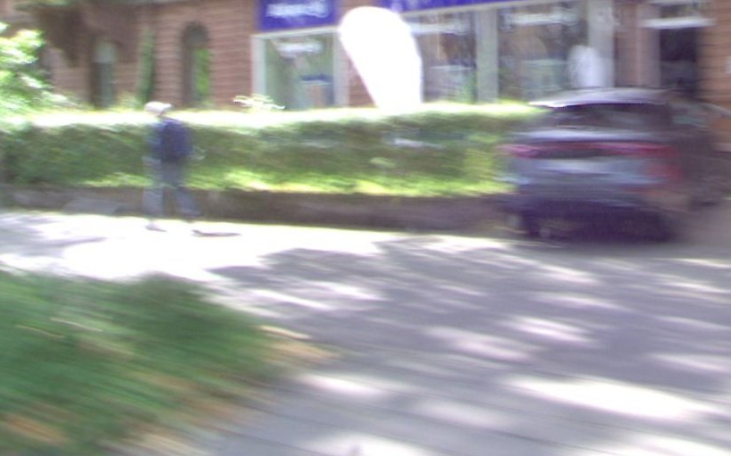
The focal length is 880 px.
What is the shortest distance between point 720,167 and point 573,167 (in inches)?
156

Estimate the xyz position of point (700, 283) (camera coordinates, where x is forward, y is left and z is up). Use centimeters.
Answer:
(734, -288, -48)

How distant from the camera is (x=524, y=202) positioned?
952 centimetres

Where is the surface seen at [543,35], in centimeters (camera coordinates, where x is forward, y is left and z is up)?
(1657, -346, 360)

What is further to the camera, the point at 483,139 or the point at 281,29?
the point at 281,29

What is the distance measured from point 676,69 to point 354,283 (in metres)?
12.6

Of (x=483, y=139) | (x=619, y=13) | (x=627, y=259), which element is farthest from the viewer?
(x=619, y=13)

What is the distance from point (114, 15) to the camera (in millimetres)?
23784

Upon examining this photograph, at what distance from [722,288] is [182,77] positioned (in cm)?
1879

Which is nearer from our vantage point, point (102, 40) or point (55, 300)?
point (55, 300)

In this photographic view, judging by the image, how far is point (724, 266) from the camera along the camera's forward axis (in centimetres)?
800

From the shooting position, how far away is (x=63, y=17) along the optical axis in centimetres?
2534

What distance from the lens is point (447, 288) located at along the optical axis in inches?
297

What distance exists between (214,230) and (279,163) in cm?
153

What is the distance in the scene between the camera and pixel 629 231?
10313 millimetres

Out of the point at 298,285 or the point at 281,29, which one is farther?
the point at 281,29

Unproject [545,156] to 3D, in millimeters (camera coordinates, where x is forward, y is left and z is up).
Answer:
(9364, -1964, 733)

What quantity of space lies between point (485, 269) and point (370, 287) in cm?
127

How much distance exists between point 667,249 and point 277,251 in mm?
4314

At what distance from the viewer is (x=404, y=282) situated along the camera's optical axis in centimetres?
799

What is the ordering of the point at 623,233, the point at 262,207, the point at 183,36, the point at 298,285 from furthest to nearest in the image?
the point at 183,36
the point at 262,207
the point at 623,233
the point at 298,285

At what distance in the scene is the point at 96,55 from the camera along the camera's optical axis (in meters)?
25.7

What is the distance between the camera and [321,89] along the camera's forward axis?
21.0m
